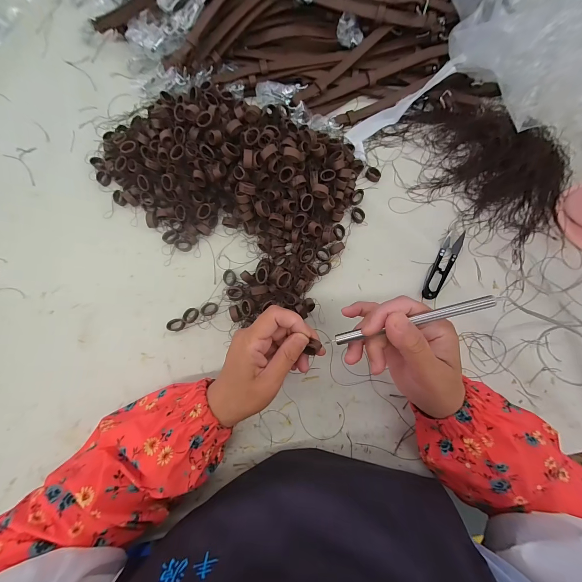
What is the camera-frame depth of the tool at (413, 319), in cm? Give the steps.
Edge pixels: (334, 340), (496, 300)
True span across the view ≈ 14.0 cm
Span in the image = √((496 − 334)² + (340 − 300)²) = 167 px
Focal length ≈ 260 px
Depth = focal length × true span / span in the image = 260 × 14.0 / 167 = 21.8 cm
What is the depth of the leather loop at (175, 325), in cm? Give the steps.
Edge pixels: (166, 328), (185, 322)
True span across the view ≈ 2.5 cm
Span in the image = √((185 − 166)² + (328 − 322)²) = 20 px
Depth = focal length × true span / span in the image = 260 × 2.5 / 20 = 32.5 cm
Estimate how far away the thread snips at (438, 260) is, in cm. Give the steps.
Edge pixels: (463, 231), (430, 300)
True span across the view ≈ 9.9 cm
Span in the image = √((463 − 430)² + (300 − 231)²) = 76 px
Depth = focal length × true span / span in the image = 260 × 9.9 / 76 = 33.9 cm
